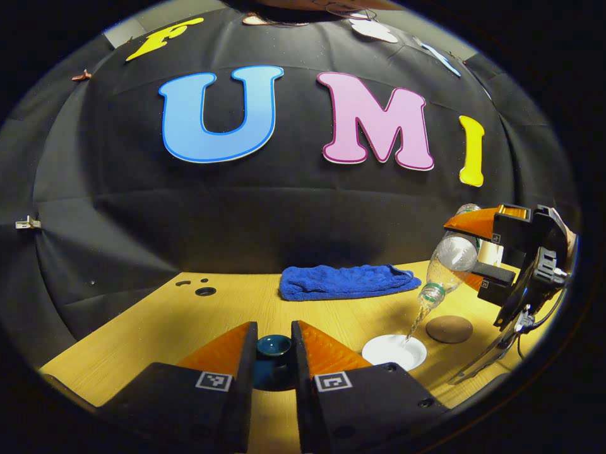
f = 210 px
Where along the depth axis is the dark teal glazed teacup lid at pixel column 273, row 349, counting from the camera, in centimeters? about 10.5 cm
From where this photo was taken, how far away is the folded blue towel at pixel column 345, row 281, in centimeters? about 51.7 cm
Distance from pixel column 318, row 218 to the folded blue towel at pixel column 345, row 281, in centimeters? about 20.5 cm
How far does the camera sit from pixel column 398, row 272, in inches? about 20.0 in
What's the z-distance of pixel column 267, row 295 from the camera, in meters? about 0.466 m
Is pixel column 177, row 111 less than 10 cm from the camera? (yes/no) no
